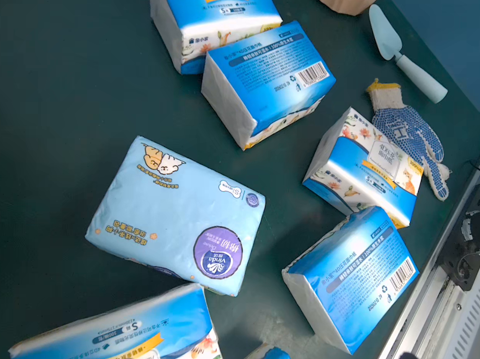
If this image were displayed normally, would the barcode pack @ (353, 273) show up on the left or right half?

right

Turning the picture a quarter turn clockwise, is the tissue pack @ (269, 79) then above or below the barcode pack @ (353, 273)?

above

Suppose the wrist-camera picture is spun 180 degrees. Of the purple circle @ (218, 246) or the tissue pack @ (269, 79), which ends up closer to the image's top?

the purple circle

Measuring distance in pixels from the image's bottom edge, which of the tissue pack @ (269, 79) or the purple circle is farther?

the tissue pack

